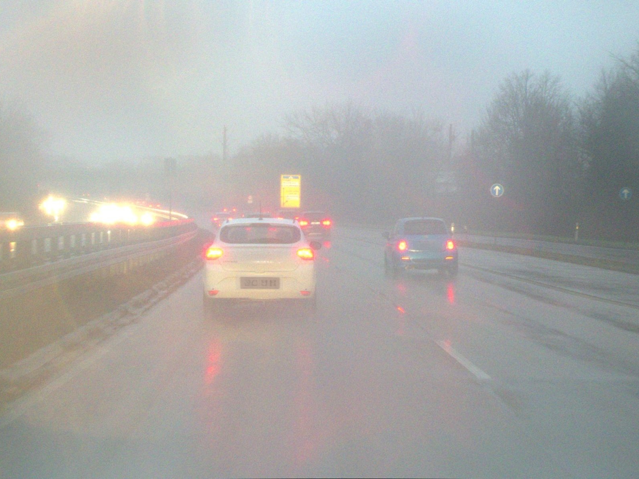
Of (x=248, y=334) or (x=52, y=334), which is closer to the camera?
(x=52, y=334)

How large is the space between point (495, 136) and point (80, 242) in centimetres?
4156

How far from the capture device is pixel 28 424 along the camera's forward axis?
9.89 m

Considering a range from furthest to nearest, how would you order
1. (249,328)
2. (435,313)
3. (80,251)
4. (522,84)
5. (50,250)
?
(522,84), (435,313), (80,251), (50,250), (249,328)

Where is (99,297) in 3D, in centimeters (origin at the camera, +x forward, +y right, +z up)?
(2304, -369, -97)

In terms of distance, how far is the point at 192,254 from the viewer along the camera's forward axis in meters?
19.4

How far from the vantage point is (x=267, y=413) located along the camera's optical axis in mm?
19394

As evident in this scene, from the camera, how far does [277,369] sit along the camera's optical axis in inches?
764

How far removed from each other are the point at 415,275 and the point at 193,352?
46.5 feet

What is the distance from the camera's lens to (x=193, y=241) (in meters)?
19.5

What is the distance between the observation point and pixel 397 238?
32.8m

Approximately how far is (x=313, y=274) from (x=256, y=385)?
5.77 ft

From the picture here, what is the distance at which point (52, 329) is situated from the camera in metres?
17.3

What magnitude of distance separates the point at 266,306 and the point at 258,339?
0.47 m

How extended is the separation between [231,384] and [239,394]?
22 cm

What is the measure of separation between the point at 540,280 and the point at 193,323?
1783 inches

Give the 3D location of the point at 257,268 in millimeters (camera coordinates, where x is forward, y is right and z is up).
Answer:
(19478, -875, -409)

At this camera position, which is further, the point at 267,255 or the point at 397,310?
the point at 397,310

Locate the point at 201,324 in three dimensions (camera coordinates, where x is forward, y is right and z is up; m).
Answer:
(19.43, -1.68, -1.20)

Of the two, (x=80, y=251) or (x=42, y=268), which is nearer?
(x=42, y=268)

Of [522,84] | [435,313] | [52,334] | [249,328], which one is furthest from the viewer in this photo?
[522,84]

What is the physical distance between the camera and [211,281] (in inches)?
767

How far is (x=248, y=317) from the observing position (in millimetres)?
19527
